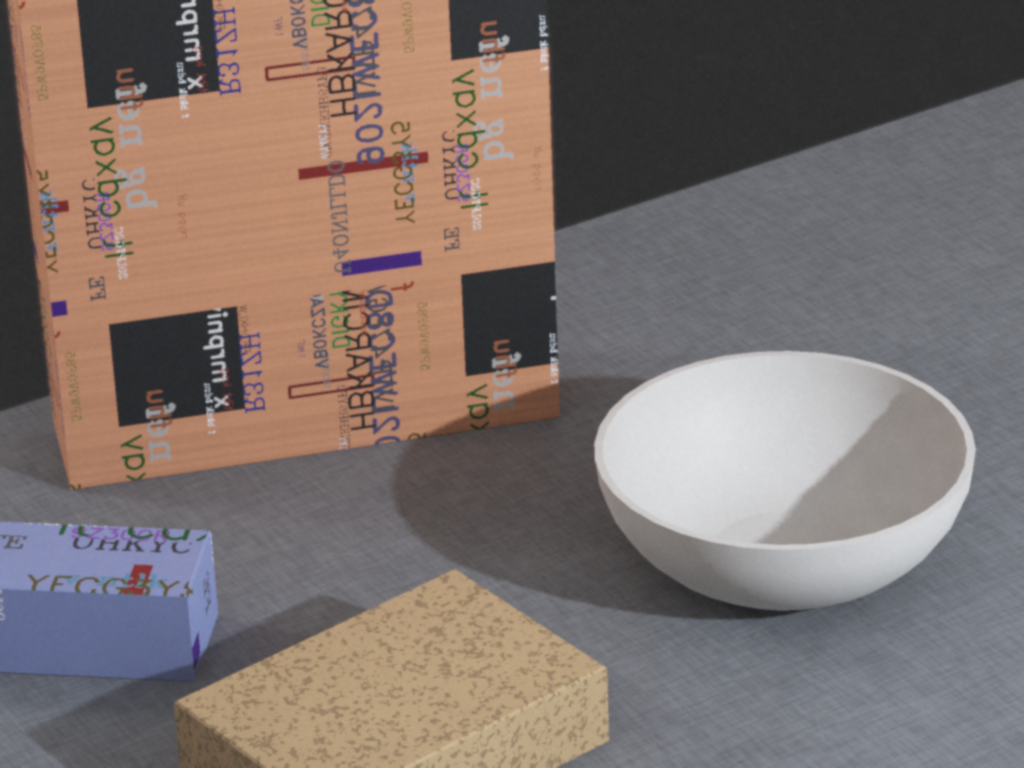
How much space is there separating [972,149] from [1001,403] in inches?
8.61

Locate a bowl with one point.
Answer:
[784,475]

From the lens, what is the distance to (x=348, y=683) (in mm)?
1320

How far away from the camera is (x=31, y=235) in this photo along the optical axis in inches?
121.53

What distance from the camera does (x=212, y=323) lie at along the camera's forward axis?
1471mm

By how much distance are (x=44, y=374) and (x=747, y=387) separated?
58.74 inches

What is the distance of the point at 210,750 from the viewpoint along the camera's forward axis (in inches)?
51.42

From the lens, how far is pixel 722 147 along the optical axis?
3179mm

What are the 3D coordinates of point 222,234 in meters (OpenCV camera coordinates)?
(-0.108, -0.056, 1.453)

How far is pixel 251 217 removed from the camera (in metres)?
1.452

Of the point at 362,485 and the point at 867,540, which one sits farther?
the point at 362,485

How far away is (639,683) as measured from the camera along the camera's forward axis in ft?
4.494

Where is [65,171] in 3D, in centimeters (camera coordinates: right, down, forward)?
(-16.4, -7.8, 142.5)

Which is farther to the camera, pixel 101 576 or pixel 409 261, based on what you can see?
pixel 409 261

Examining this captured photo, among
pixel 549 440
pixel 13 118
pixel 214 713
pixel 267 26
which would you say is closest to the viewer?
pixel 214 713

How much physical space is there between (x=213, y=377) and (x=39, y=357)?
4.777ft

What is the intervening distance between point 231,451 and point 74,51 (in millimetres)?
183

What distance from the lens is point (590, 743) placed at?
133.4cm
